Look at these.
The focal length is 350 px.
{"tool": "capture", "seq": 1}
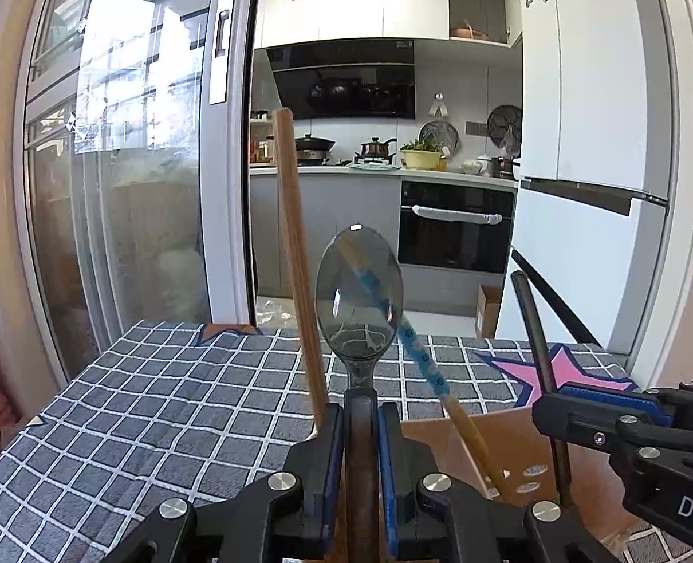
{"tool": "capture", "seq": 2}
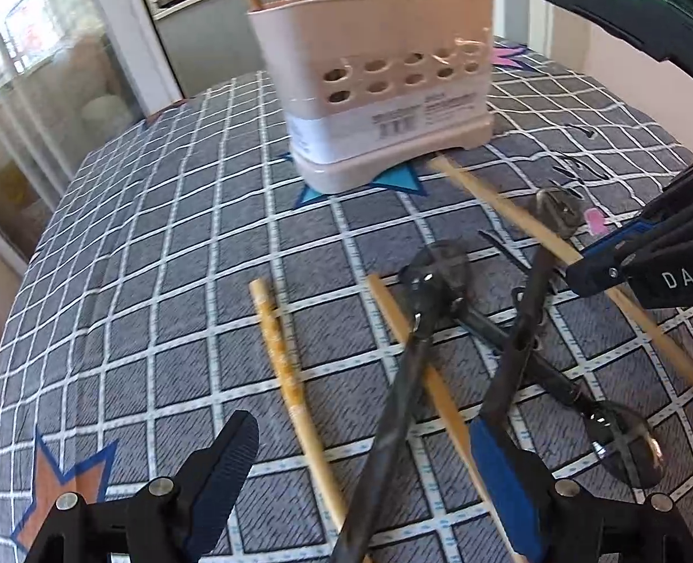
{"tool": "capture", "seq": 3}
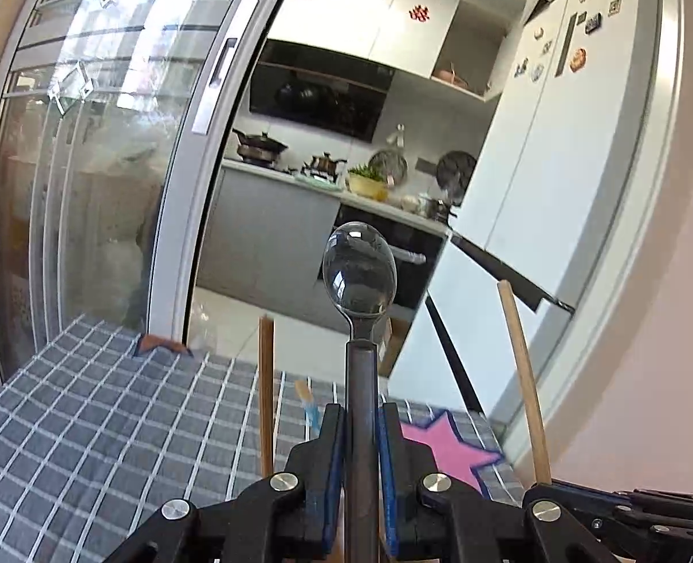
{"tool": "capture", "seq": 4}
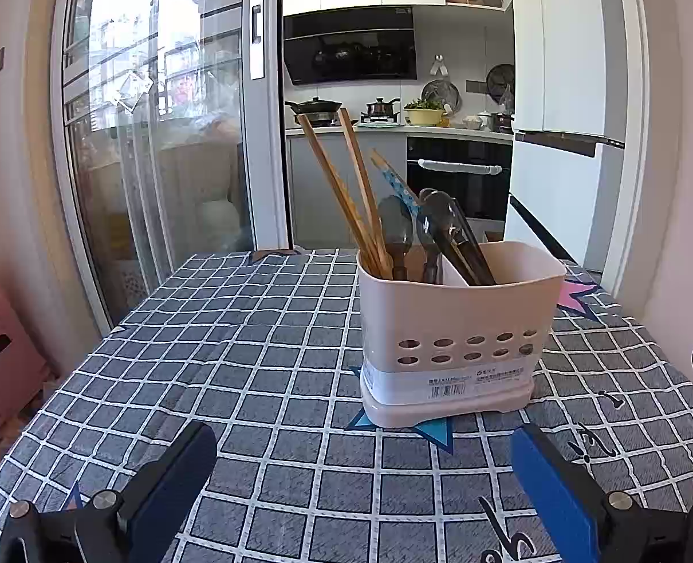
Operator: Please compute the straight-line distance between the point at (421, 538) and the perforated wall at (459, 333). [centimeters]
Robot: The estimated distance from the perforated wall at (459, 333) to the point at (421, 538) is 14.2 centimetres.
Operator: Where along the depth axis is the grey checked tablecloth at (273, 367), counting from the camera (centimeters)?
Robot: The camera's distance to the grey checked tablecloth at (273, 367) comes out to 35.1 centimetres.
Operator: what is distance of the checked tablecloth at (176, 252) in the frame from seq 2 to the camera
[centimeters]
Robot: The range from the camera to the checked tablecloth at (176, 252) in the frame from seq 2 is 23.4 centimetres.
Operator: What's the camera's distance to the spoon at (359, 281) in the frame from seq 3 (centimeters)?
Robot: The spoon at (359, 281) in the frame from seq 3 sits 14.0 centimetres from the camera.
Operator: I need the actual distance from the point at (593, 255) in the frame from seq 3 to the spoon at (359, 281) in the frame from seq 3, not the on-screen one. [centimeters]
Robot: The real-world distance between the point at (593, 255) in the frame from seq 3 and the spoon at (359, 281) in the frame from seq 3 is approximately 59.2 centimetres.
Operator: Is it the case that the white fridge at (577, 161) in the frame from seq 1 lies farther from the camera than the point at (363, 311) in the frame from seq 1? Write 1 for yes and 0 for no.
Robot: 1
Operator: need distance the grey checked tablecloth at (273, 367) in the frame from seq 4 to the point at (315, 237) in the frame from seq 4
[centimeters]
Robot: The estimated distance from the point at (315, 237) in the frame from seq 4 to the grey checked tablecloth at (273, 367) in the frame from seq 4 is 190.8 centimetres.
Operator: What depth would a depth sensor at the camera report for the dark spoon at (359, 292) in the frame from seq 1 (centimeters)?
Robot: The dark spoon at (359, 292) in the frame from seq 1 is at a depth of 12.4 centimetres.
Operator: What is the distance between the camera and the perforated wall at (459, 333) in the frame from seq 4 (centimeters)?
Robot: The camera's distance to the perforated wall at (459, 333) in the frame from seq 4 comes out to 23.3 centimetres.
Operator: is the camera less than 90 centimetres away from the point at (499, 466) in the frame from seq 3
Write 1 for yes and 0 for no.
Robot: 1
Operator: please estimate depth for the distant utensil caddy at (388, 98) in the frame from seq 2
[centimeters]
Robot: The scene depth at the distant utensil caddy at (388, 98) in the frame from seq 2 is 19.8 centimetres.
